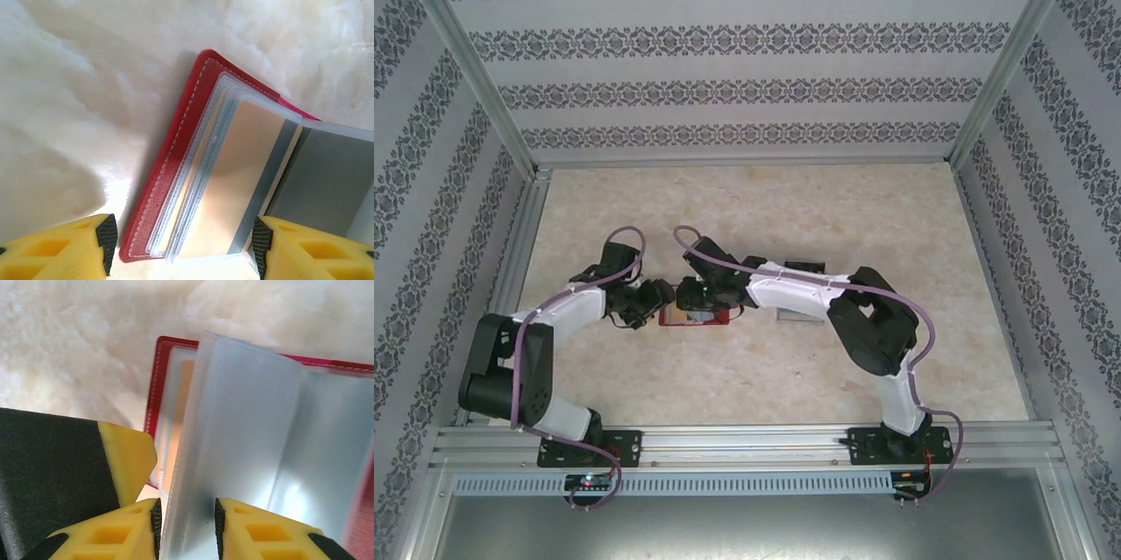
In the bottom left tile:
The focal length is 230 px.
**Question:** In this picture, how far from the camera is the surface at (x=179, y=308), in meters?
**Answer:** That's 0.149 m.

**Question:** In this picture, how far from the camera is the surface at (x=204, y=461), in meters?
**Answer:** That's 0.085 m.

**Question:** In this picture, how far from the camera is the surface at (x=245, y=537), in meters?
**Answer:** That's 0.062 m.

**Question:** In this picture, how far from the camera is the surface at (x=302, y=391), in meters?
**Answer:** That's 0.117 m.

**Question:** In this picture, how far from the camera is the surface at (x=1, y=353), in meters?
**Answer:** That's 0.279 m.

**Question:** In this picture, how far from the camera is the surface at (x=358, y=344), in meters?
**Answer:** That's 0.104 m.

